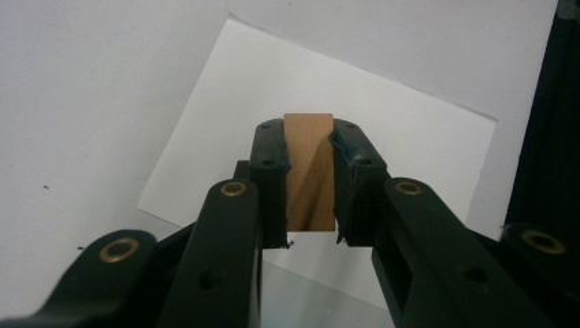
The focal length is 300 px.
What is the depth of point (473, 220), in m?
0.14
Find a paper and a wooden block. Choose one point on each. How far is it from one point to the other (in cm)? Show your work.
Paper: at (267, 78), depth ≈ 14.9 cm
Wooden block: at (308, 127), depth ≈ 9.9 cm
Gap in the image plane ≈ 3.5 cm
Depth gap = 14.9 - 9.9 = 5.0 cm
Total distance = √(gap in the image plane² + depth gap²) = √(3.5² + 5.0²) = 6.1 cm
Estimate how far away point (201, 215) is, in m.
0.07
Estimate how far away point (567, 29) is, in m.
0.16
